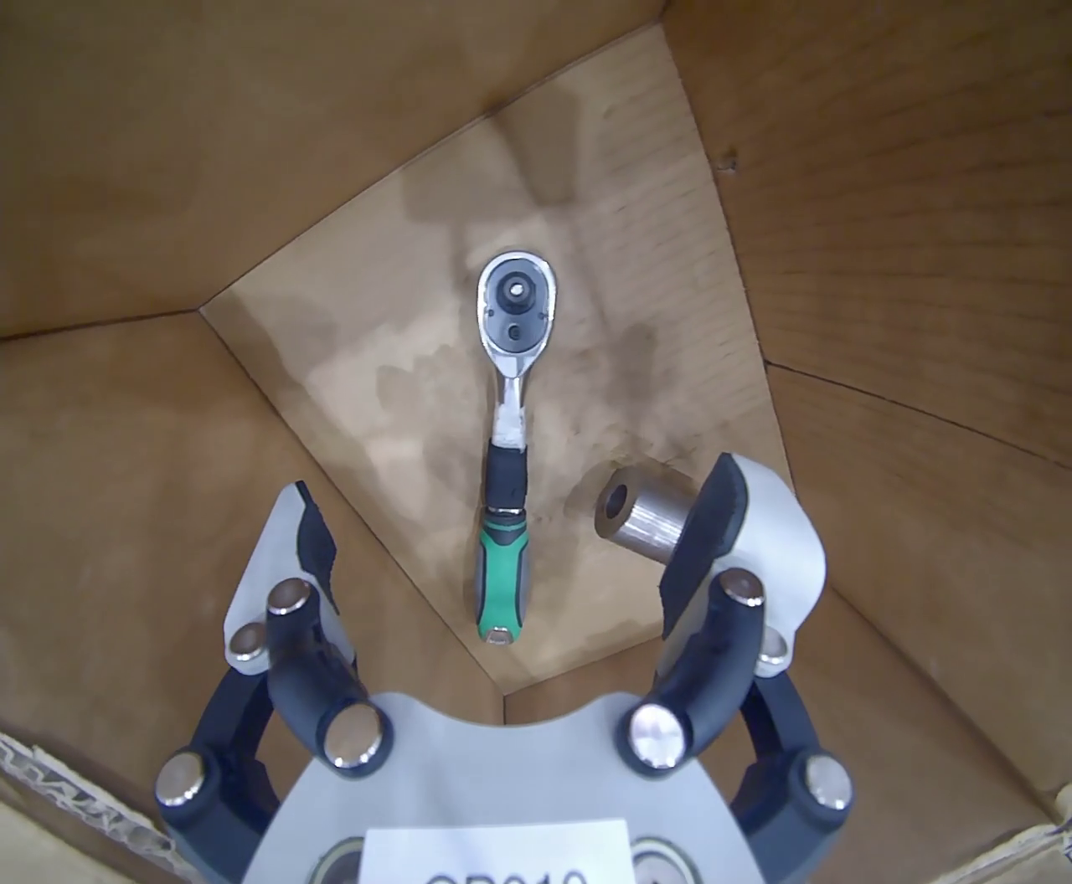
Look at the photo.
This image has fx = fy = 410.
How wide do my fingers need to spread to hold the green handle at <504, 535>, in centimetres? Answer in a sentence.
Width-wise, the green handle at <504, 535> comes in at 3.0 centimetres.
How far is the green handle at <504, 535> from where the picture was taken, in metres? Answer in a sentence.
The z-distance from the camera to the green handle at <504, 535> is 0.220 metres.
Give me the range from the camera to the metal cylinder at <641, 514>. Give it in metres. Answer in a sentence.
The camera is separated from the metal cylinder at <641, 514> by 0.194 metres.
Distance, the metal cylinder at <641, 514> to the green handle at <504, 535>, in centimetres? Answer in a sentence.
The estimated distance from the green handle at <504, 535> to the metal cylinder at <641, 514> is 7.4 centimetres.
